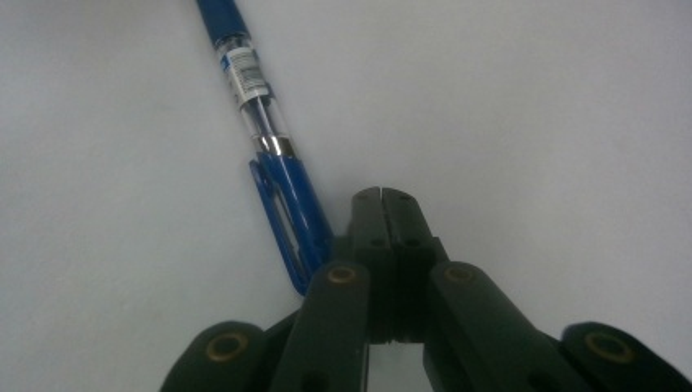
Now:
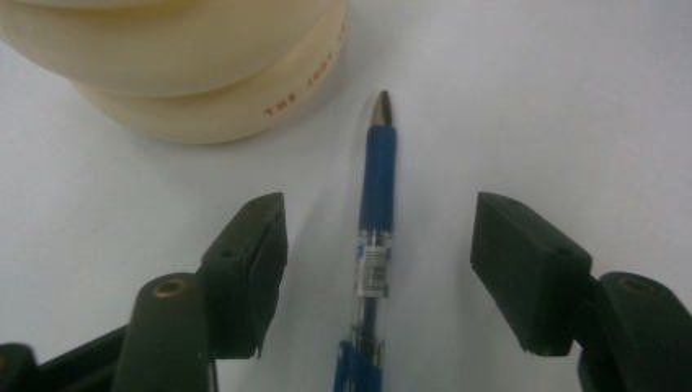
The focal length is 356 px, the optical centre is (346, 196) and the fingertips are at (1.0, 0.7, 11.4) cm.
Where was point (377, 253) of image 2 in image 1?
[244, 54]
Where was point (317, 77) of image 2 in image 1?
out of view
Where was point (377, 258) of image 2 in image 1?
[246, 59]
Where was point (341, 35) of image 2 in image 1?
out of view
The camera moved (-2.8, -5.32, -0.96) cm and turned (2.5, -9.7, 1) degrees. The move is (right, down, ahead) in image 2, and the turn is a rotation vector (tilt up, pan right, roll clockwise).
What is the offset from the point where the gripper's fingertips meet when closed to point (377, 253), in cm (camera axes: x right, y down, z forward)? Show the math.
In image 1: (244, 54)
Lens distortion: small
With the camera's turn undone = (244, 54) rotated by (-2.5, 9.7, -1) degrees = (306, 77)
Disparity in y = 77 − 253 = -176 px
Pixels from centre = 77 − 196 = -119 px
Depth = (focal length × move down − pixels from centre × move ahead) / disparity = (356 × (-5.32) − (-119) × (-0.96)) / (-176) = (-1893.92 − 114.24) / (-176) = -2008.16 / (-176) = 11.4 cm
Right of the camera = (x − centre x) × depth / focal length = (377 − 346) × 11.4 / 356 = 1.0 cm
Down from the camera = (y − centre y) × depth / focal length = (253 − 196) × 11.4 / 356 = 1.8 cm
From the fingertips = (right, down, depth) − fingertips = (1.0, 1.8, 11.4) − (1.0, 0.7, 11.4) = (0.0, 1.1, 0.0) cm
Between the fingers? maybe
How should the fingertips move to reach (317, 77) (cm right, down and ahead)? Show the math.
In image 1: out of view, so can't triangulate
Depth ≈ 12.3 cm
Right of the camera = (x − centre x) × depth / focal length = (317 − 346) × 12.3 / 356 = -1.0 cm
Down from the camera = (y − centre y) × depth / focal length = (77 − 196) × 12.3 / 356 = -4.1 cm
From the fingertips = (right, down, depth) − fingertips = (-1.0, -4.1, 12.3) − (1.0, 0.7, 11.4) = (-2.0, -4.8, 0.9) cm
Between the fingers? no
